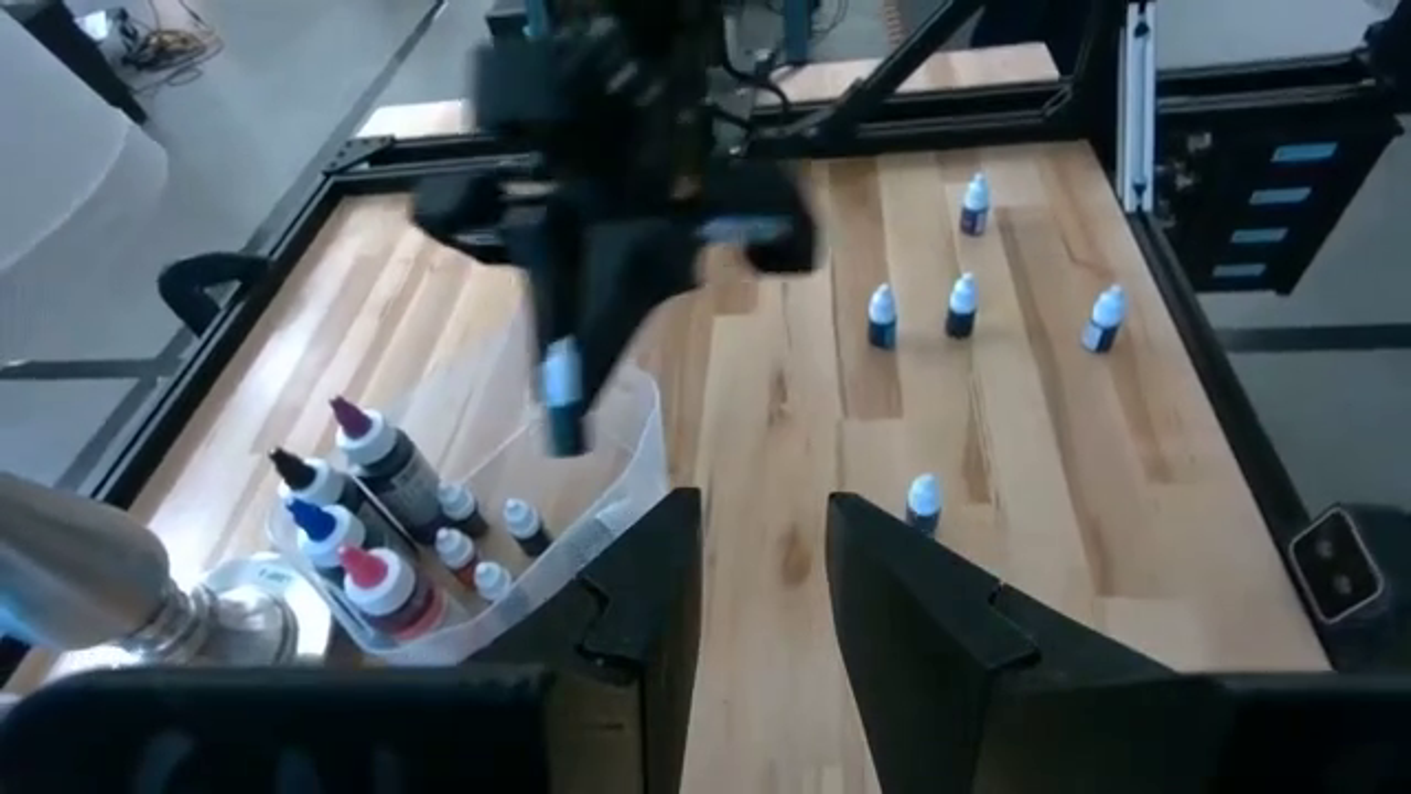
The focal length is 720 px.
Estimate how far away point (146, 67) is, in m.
3.523
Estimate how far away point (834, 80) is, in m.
0.734
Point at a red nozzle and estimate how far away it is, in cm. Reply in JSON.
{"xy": [356, 422], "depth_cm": 37.9}
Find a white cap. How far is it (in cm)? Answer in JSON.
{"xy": [885, 305], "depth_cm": 49.1}
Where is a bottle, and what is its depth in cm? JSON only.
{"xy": [393, 473], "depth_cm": 39.7}
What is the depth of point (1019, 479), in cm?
43.1
